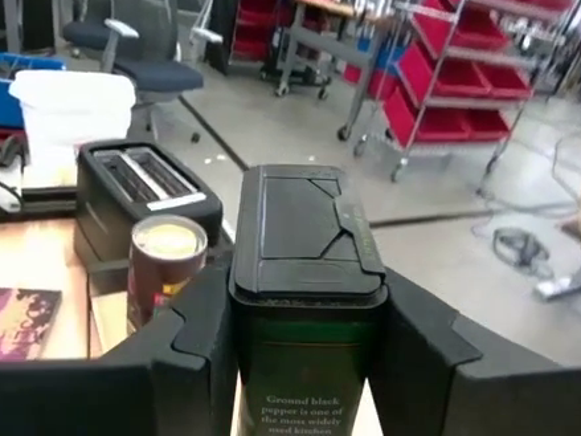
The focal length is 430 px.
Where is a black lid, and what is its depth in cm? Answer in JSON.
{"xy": [305, 257], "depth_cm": 8.5}
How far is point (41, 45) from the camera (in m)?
3.284
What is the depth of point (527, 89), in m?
3.248
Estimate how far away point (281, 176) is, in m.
0.111
